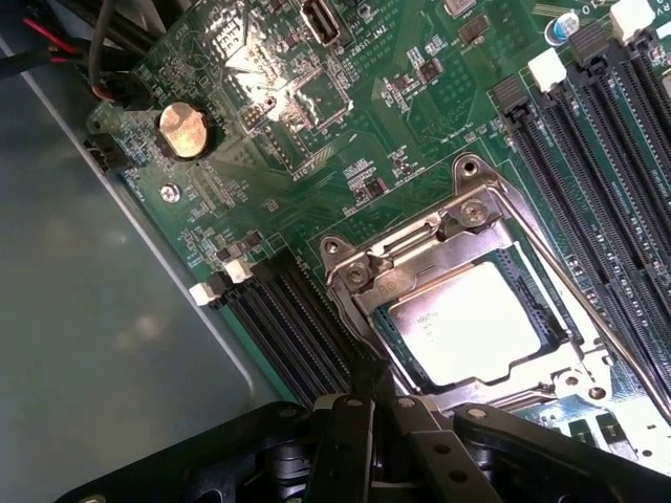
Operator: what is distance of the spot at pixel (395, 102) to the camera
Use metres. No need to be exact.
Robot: The camera is 0.13 m from the spot at pixel (395, 102).
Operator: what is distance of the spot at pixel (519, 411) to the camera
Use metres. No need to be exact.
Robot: The camera is 0.16 m from the spot at pixel (519, 411).
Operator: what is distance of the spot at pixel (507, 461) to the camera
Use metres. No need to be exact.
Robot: The camera is 0.09 m from the spot at pixel (507, 461).
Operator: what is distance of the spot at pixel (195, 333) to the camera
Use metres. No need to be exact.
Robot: The camera is 0.17 m from the spot at pixel (195, 333).
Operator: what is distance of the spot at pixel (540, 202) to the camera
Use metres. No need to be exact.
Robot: The camera is 0.13 m from the spot at pixel (540, 202).
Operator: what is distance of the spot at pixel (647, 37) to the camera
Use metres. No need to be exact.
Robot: The camera is 0.10 m from the spot at pixel (647, 37).
